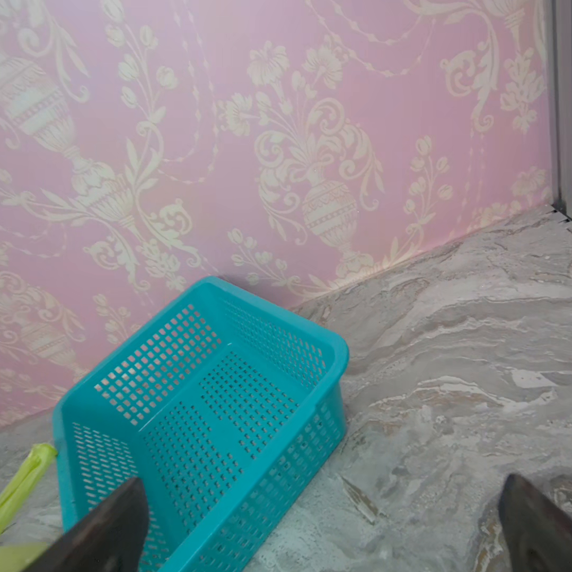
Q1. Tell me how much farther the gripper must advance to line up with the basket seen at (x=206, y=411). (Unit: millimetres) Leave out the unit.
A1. 310

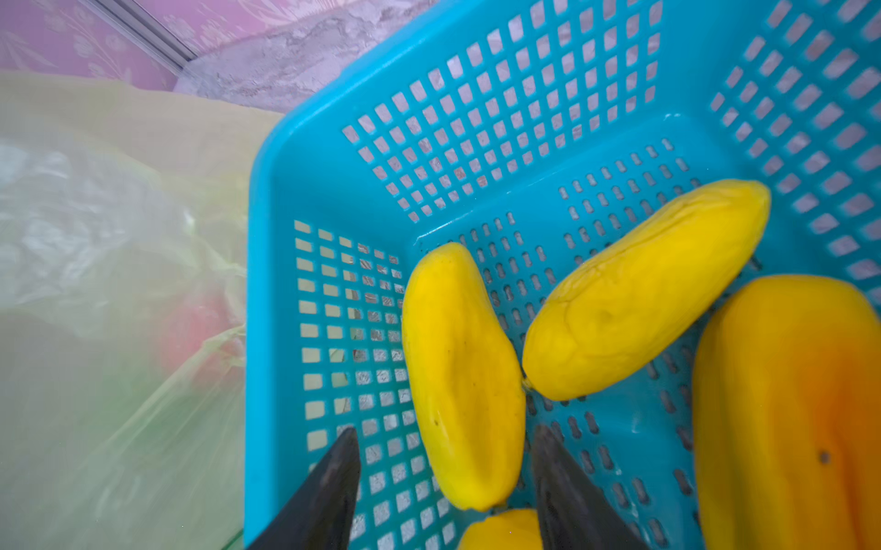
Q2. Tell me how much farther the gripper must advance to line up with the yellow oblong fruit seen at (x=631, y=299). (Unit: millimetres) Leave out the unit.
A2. 48

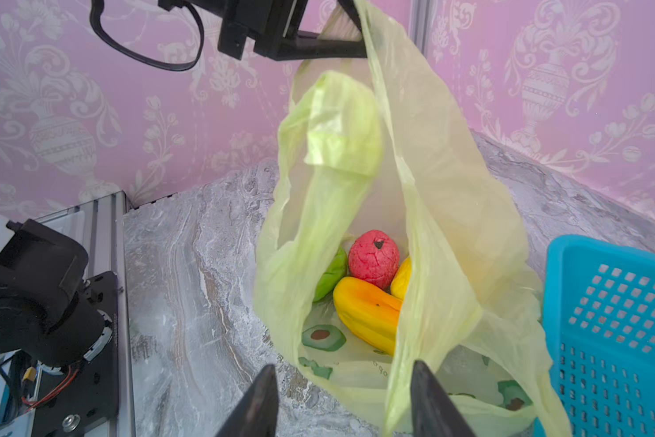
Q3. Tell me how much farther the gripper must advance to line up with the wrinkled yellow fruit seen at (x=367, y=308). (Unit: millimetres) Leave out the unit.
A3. 179

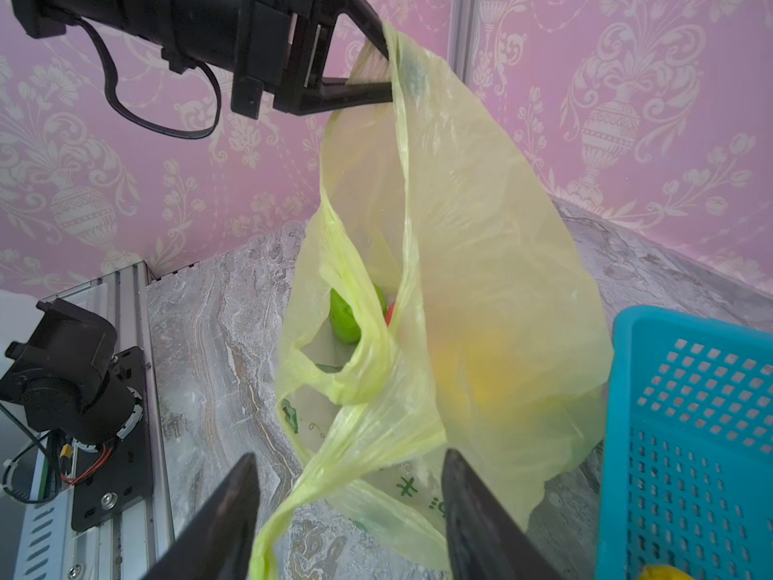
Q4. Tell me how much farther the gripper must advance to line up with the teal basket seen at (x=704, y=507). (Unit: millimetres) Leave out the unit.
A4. 97

